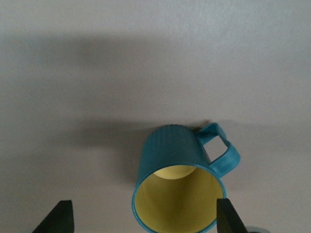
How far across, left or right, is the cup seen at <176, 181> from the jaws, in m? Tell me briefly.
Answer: Estimate: 0.030 m right.
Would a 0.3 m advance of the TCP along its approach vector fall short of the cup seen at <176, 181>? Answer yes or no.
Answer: No
